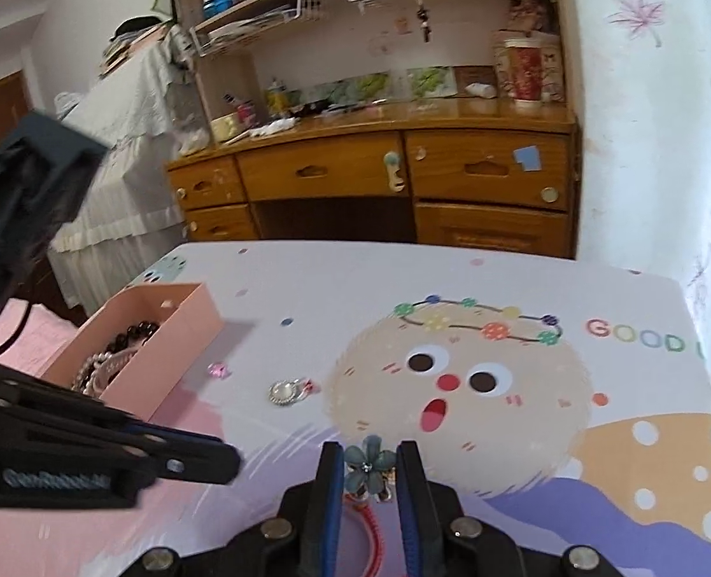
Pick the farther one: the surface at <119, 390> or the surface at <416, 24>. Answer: surface at <416, 24>
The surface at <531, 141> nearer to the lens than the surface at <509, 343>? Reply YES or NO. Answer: NO
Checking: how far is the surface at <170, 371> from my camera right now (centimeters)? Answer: 28.6
